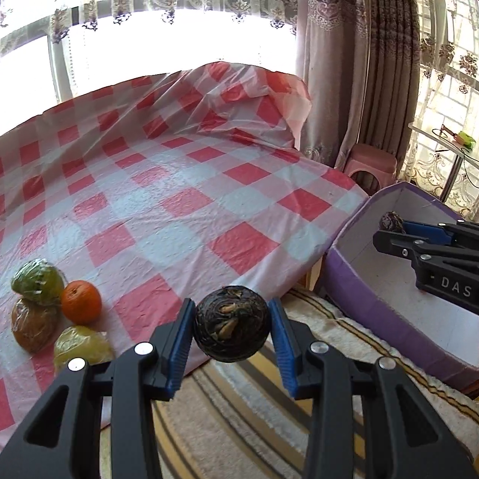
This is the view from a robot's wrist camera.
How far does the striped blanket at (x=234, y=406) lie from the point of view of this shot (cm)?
12.4 cm

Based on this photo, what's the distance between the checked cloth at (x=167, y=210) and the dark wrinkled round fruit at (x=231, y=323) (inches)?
8.7 in

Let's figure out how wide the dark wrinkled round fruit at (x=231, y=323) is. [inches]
1.5 in

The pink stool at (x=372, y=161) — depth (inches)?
38.4 in

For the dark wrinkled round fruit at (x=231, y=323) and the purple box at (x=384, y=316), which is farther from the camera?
The purple box

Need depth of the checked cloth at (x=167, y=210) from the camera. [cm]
28.7 cm

